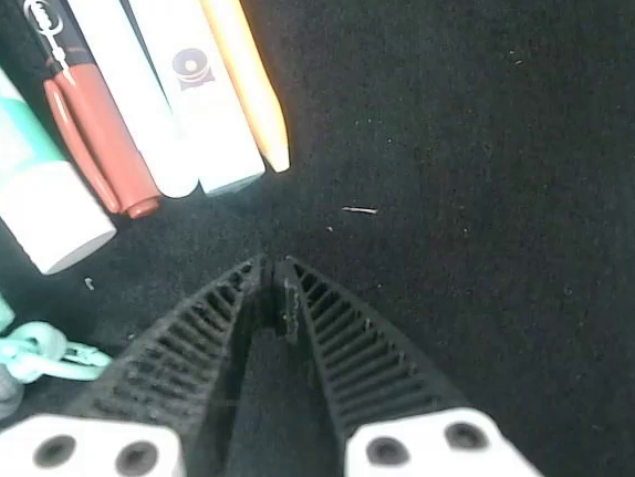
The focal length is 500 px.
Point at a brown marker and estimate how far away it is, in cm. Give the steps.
Location: (87, 116)
Opposite edges: (45, 93), (96, 67)
Apparent size = √((96 − 45)² + (93 − 67)²) = 57 px
True size ≈ 1.4 cm
Depth = focal length × true size / apparent size = 500 × 1.4 / 57 = 12.3 cm
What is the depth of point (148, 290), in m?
0.136
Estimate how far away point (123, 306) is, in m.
0.135
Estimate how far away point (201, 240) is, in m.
0.138
